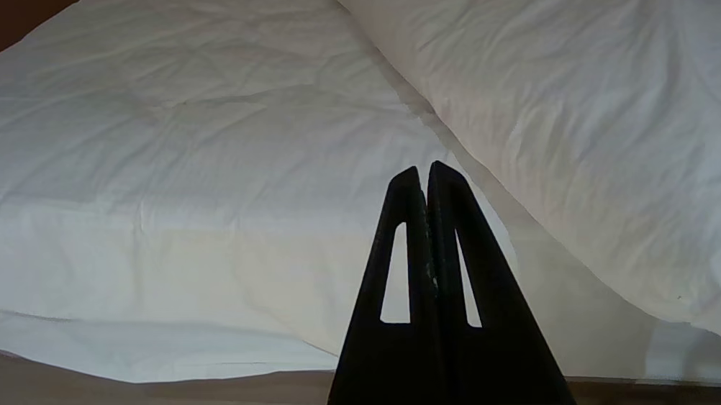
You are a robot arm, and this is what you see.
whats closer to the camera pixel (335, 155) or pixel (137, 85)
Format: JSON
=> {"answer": "pixel (335, 155)"}
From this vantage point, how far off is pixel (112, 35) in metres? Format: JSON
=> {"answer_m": 0.717}
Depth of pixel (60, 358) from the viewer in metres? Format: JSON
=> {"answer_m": 0.608}
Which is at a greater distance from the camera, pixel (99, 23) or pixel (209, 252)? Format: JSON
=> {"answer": "pixel (99, 23)"}
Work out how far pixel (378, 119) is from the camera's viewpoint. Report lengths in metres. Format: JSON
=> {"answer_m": 0.506}
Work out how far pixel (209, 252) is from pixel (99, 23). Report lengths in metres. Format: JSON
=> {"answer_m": 0.500}
